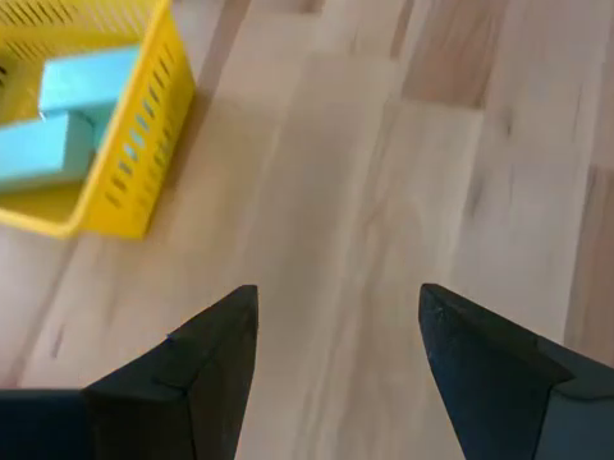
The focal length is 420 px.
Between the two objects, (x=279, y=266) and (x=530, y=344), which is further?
(x=279, y=266)

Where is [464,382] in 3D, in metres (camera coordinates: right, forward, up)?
(0.032, 0.082, -0.031)

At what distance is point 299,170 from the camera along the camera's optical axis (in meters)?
0.196

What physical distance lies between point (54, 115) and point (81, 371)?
0.123m

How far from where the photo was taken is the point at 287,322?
0.578 feet

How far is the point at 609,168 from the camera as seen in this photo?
0.166 metres

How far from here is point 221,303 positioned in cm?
9.3

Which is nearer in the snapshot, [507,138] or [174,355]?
[174,355]

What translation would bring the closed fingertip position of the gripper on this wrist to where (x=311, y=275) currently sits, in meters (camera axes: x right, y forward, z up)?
(-0.008, 0.071, 0.000)

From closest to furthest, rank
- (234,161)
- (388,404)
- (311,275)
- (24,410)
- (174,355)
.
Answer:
1. (24,410)
2. (174,355)
3. (388,404)
4. (311,275)
5. (234,161)

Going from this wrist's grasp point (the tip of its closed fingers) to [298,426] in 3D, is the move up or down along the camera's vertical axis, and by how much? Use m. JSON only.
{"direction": "down", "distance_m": 0.058}

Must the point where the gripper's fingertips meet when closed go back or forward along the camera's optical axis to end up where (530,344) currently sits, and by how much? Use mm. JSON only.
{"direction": "back", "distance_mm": 38}

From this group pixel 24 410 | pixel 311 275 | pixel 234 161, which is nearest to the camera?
pixel 24 410

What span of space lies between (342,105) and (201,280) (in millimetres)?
107

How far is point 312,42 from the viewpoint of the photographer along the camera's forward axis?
0.705ft

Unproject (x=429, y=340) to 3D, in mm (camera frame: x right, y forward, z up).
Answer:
(29, 98, -26)

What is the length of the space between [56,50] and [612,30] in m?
0.284

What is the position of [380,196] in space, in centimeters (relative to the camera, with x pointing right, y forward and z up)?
(3.2, 18.3, 1.5)

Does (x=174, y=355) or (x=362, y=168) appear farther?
(x=362, y=168)

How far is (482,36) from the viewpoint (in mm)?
195

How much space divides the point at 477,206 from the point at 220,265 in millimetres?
115

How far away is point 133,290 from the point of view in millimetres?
196

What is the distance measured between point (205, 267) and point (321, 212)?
0.060 meters

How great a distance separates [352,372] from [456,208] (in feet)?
0.263

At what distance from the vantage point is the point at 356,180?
0.617 feet

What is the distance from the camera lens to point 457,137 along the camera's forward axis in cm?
18.4

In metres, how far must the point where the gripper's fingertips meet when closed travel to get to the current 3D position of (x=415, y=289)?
0.069
